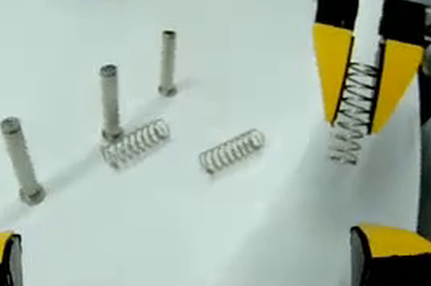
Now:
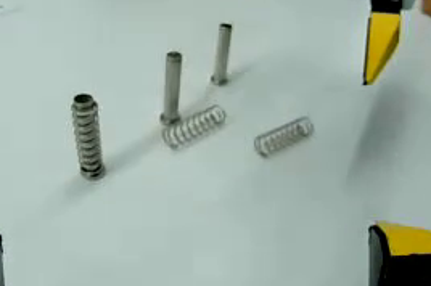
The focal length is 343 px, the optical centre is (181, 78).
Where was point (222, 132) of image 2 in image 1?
[166, 148]
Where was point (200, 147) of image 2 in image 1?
[142, 165]
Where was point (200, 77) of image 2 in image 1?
[147, 88]
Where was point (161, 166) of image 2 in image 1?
[102, 187]
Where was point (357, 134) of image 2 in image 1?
[315, 142]
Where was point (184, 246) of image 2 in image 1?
[123, 273]
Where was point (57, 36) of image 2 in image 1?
[5, 48]
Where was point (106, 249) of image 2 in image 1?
[45, 277]
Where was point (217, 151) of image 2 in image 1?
[161, 169]
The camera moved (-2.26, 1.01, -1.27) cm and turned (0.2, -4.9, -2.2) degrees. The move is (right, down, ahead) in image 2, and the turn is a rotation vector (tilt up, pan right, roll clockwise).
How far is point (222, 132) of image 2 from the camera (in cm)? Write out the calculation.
In image 1: (166, 148)
Lens distortion: small
Without the rotation = (166, 148) rotated by (-0.2, 4.9, 2.2) degrees = (193, 149)
Shift in x = 193 − 222 = -29 px
Pixels from centre = 193 − 181 = 12 px
Depth = (focal length × move right − pixels from centre × move ahead) / shift = (343 × (-2.26) − 12 × (-1.27)) / (-29) = (-775.18 − (-15.24)) / (-29) = -759.94 / (-29) = 26.2 cm
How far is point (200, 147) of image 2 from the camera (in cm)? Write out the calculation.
In image 1: (142, 165)
Lens distortion: small
Without the rotation = (142, 165) rotated by (-0.2, 4.9, 2.2) degrees = (168, 165)
Shift in x = 168 − 200 = -32 px
Pixels from centre = 168 − 181 = -13 px
Depth = (focal length × move right − pixels from centre × move ahead) / shift = (343 × (-2.26) − (-13) × (-1.27)) / (-32) = (-775.18 − 16.51) / (-32) = -791.69 / (-32) = 24.7 cm
